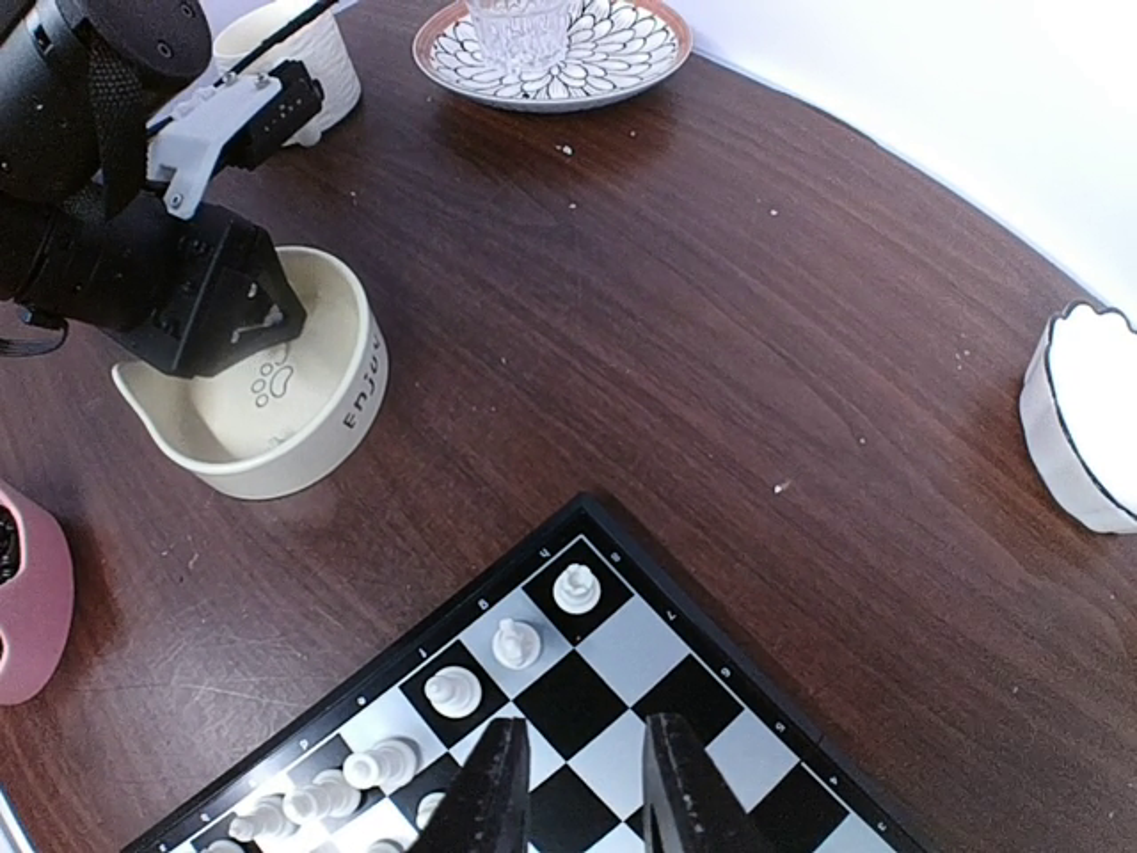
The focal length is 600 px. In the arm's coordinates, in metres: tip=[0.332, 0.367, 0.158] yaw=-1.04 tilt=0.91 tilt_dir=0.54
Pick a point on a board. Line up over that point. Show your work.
Board: at (645, 653)
Where the gripper would land: (590, 733)
Offset right in the picture ≈ 0.021 m
Offset up in the picture ≈ 0.030 m
Picture right, in the arm's axes = (cos(yaw), sin(yaw)) = (cos(-1.04), sin(-1.04)) = (0.506, -0.862)
Picture up, in the arm's axes = (-sin(yaw), cos(yaw)) = (0.862, 0.506)
Move = offset right × picture right + offset up × picture up = 0.021 × (0.506, -0.862) + 0.030 × (0.862, 0.506) = (0.036, -0.003) m
Target = tip + move = (0.332, 0.367) + (0.036, -0.003) = (0.368, 0.364) m
Length of the move = √(0.036² + (-0.003)²) = 0.036 m
Lined up before moving (within 0.02 m)? 0.036 ≥ 0.02, so no
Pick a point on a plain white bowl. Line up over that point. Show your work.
Plain white bowl: at (1072, 478)
Where the gripper would land: (590, 733)
Offset right in the picture ≈ 0.244 m
Offset up in the picture ≈ 0.088 m
Picture right, in the arm's axes = (cos(yaw), sin(yaw)) = (cos(-1.04), sin(-1.04)) = (0.506, -0.862)
Picture up, in the arm's axes = (-sin(yaw), cos(yaw)) = (0.862, 0.506)
Move = offset right × picture right + offset up × picture up = 0.244 × (0.506, -0.862) + 0.088 × (0.862, 0.506) = (0.199, -0.166) m
Target = tip + move = (0.332, 0.367) + (0.199, -0.166) = (0.531, 0.201) m
Length of the move = √(0.199² + (-0.166)²) = 0.259 m
Lined up before moving (within 0.02 m)? 0.259 ≥ 0.02, so no
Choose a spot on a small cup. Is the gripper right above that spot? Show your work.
Small cup: at (523, 34)
Where the gripper would land: (590, 733)
Offset right in the picture ≈ -0.040 m
Offset up in the picture ≈ 0.426 m
Picture right, in the arm's axes = (cos(yaw), sin(yaw)) = (cos(-1.04), sin(-1.04)) = (0.506, -0.862)
Picture up, in the arm's axes = (-sin(yaw), cos(yaw)) = (0.862, 0.506)
Move = offset right × picture right + offset up × picture up = -0.040 × (0.506, -0.862) + 0.426 × (0.862, 0.506) = (0.347, 0.250) m
Target = tip + move = (0.332, 0.367) + (0.347, 0.250) = (0.679, 0.617) m
Length of the move = √(0.347² + 0.250²) = 0.428 m
Lined up (within 0.02 m)? 0.428 ≥ 0.02, so no
